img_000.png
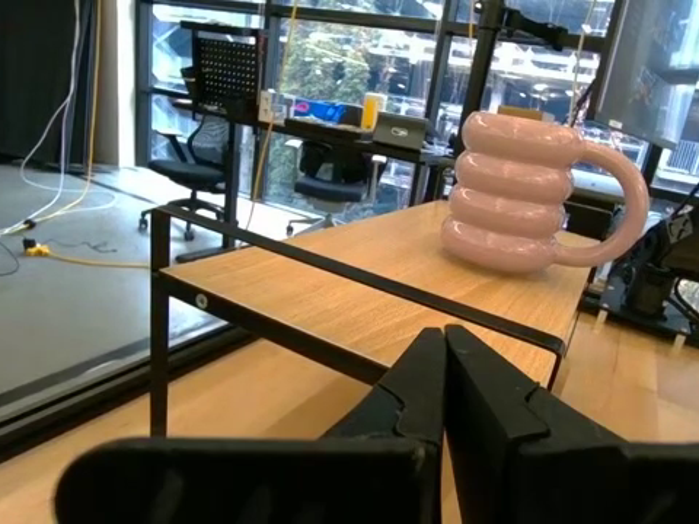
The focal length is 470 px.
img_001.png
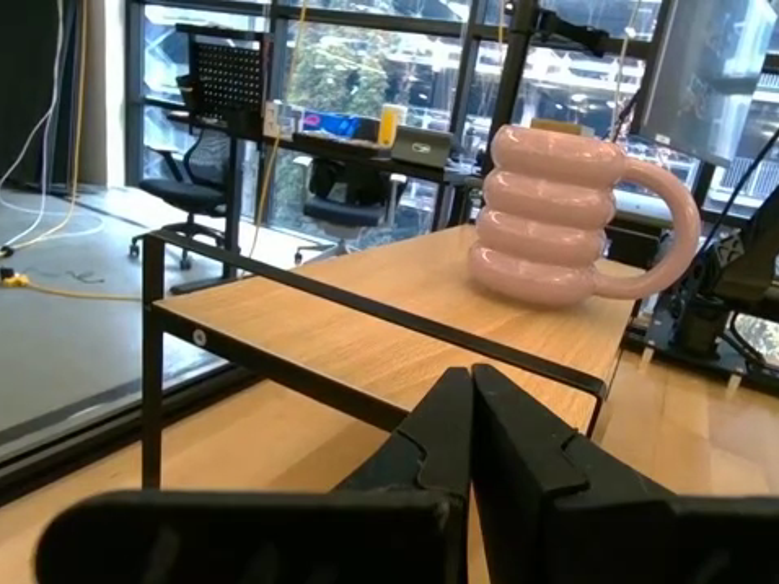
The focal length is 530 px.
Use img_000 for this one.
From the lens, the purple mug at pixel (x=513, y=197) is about 30.8 cm away.
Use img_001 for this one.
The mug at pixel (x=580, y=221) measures 12.5 cm across.
